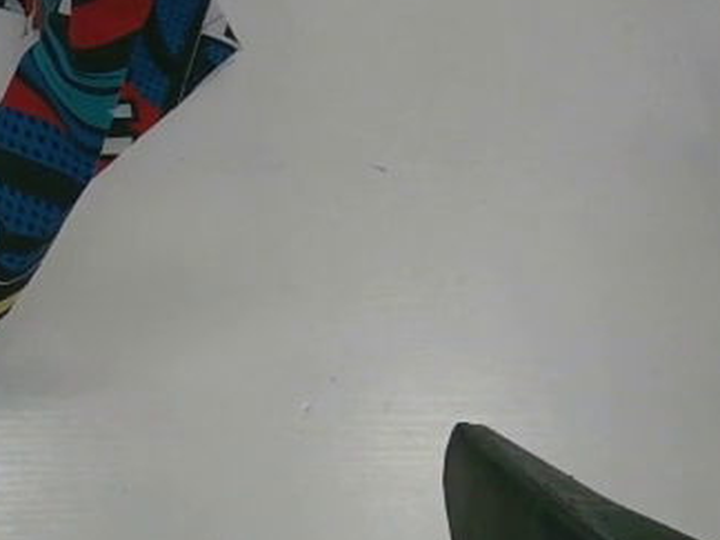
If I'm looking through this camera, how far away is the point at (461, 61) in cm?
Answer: 48.2
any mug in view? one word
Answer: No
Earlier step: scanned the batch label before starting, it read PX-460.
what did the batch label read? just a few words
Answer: It read PX-460
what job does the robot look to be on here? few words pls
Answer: Handling or folding patterned fabric
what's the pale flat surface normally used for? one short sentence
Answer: It's normally used for putting things on while working with them.
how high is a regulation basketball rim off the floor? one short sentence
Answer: A regulation basketball rim is 10 feet (about 3.05 m) off the floor.
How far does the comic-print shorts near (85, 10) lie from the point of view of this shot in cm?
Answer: 18.8
